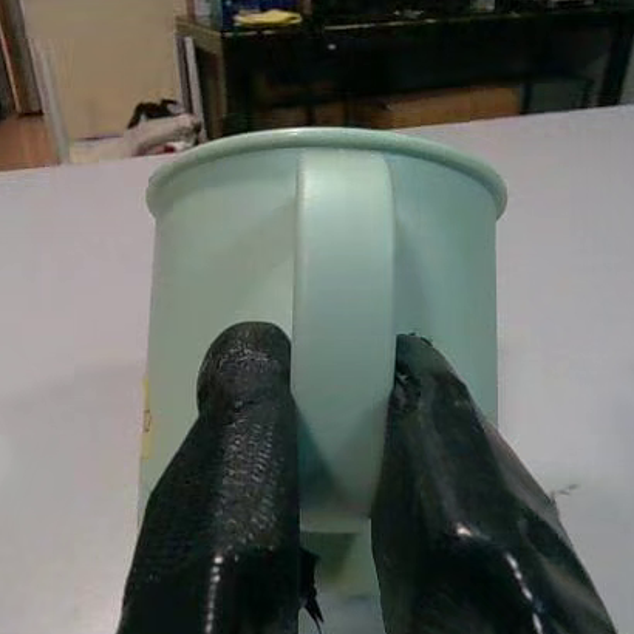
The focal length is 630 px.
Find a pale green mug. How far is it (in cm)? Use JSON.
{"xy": [345, 237], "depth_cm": 8.2}
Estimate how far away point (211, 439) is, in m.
0.07
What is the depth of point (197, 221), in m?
0.12
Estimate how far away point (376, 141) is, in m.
0.10
